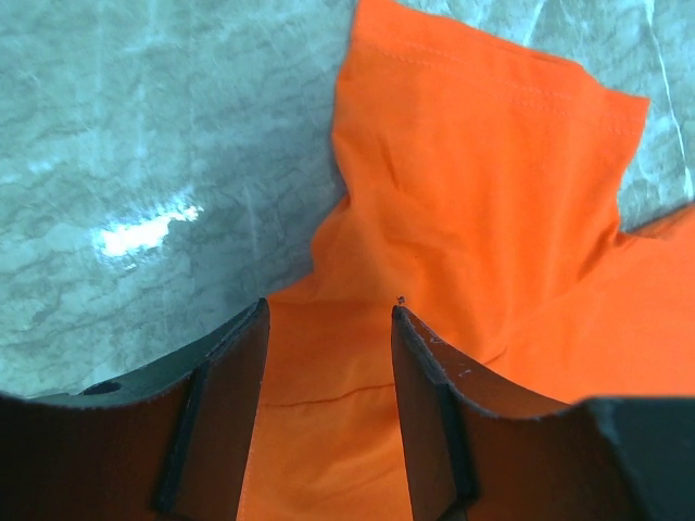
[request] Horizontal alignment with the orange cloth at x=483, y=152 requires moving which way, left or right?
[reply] right
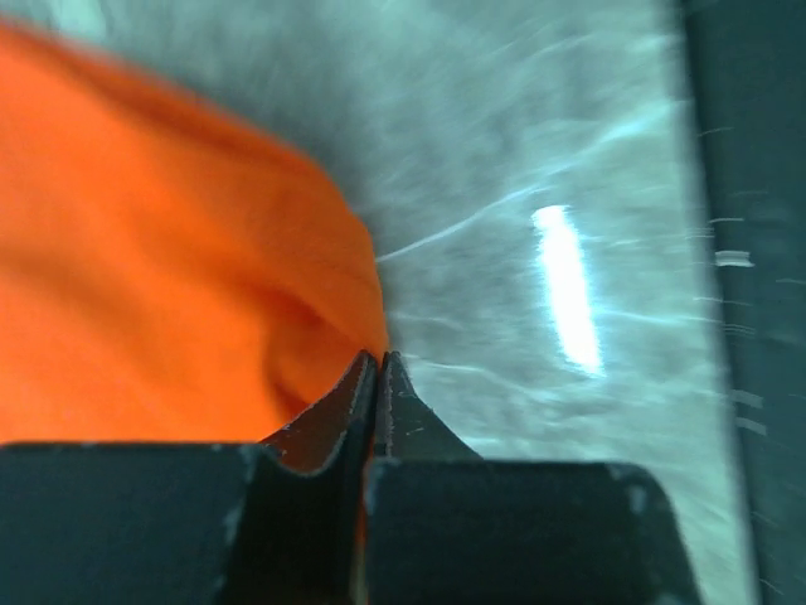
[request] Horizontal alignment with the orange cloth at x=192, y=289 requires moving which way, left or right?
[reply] left
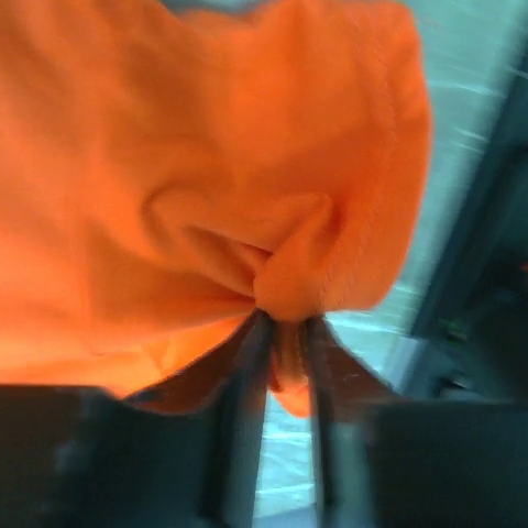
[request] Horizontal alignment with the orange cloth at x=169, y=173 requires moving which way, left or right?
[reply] left
